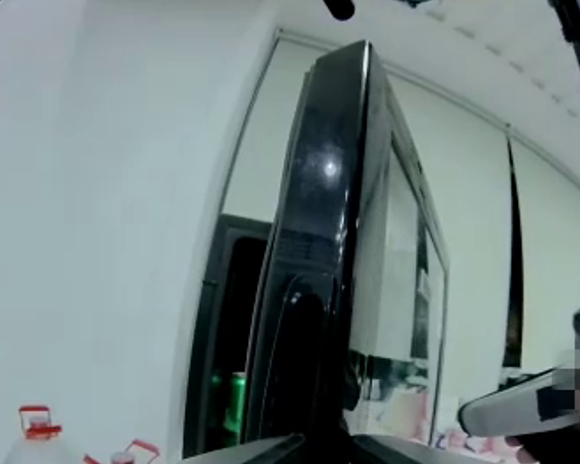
Less than 58 cm between the lens and the surface at (85, 242)?
[A] No
[B] Yes
Answer: [A] No
Less than 200 cm between the lens and the surface at (475, 374)?
[A] Yes
[B] No
Answer: [A] Yes
Less than 250 cm between the lens and the surface at (228, 115)?
[A] No
[B] Yes
Answer: [B] Yes
